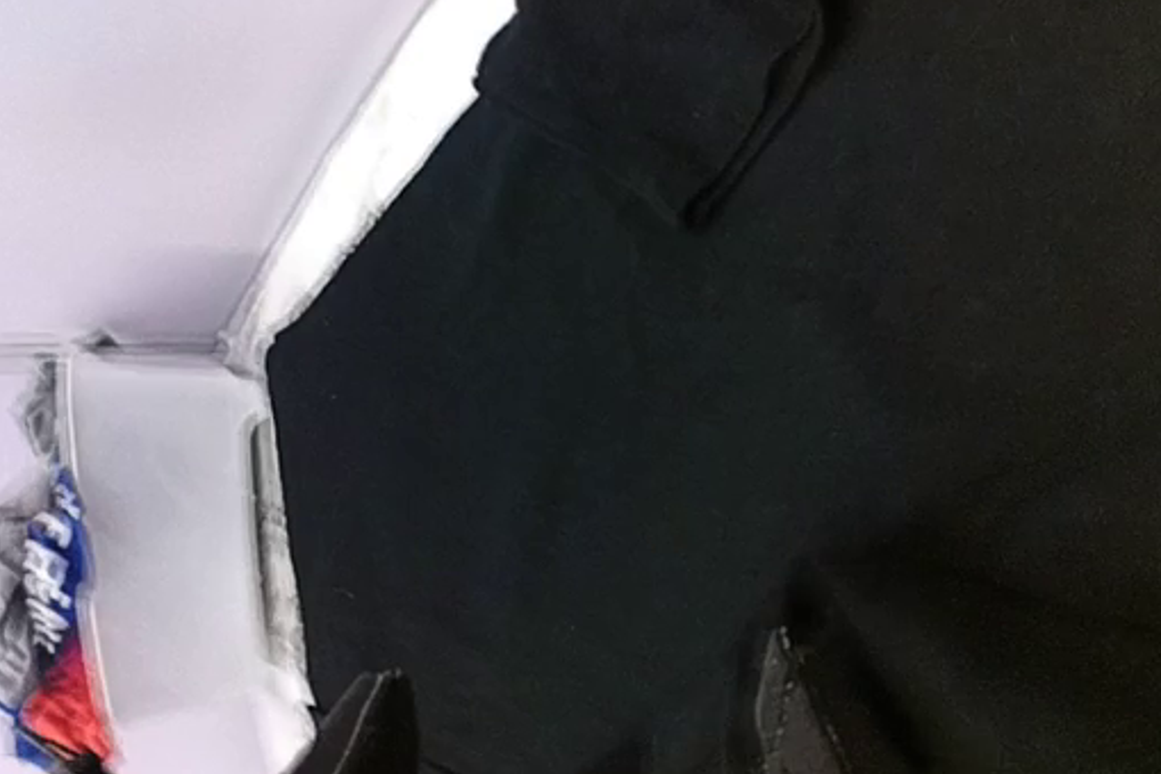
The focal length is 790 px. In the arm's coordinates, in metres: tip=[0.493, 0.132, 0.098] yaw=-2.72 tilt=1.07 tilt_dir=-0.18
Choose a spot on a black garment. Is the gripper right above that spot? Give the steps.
Black garment: at (838, 283)
Going straight down, the gripper lands at: (892, 590)
Offset right in the picture ≈ -0.018 m
Offset up in the picture ≈ 0.061 m
Picture right, in the arm's axes = (cos(yaw), sin(yaw)) = (cos(-2.72), sin(-2.72)) = (-0.912, -0.409)
Picture up, in the arm's axes = (-sin(yaw), cos(yaw)) = (0.409, -0.912)
Move = offset right × picture right + offset up × picture up = -0.018 × (-0.912, -0.409) + 0.061 × (0.409, -0.912) = (0.041, -0.048) m
New position = tip + move = (0.493, 0.132) + (0.041, -0.048) = (0.534, 0.084) m
Length of the move = √(0.041² + (-0.048)²) = 0.063 m
Lined up (within 0.02 m)? 0.063 ≥ 0.02, so no
